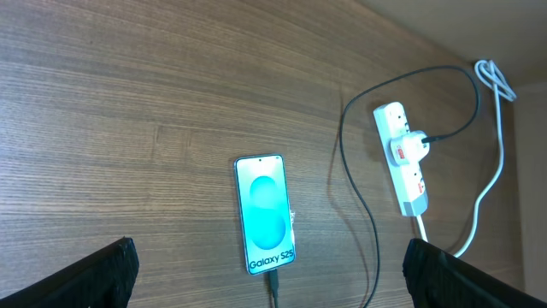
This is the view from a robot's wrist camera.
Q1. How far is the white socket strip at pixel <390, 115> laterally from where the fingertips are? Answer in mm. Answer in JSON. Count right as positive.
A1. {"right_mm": 202}

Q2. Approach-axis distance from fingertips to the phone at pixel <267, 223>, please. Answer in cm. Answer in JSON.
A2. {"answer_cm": 21.3}

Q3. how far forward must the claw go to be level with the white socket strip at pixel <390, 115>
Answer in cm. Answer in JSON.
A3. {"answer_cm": 39.3}

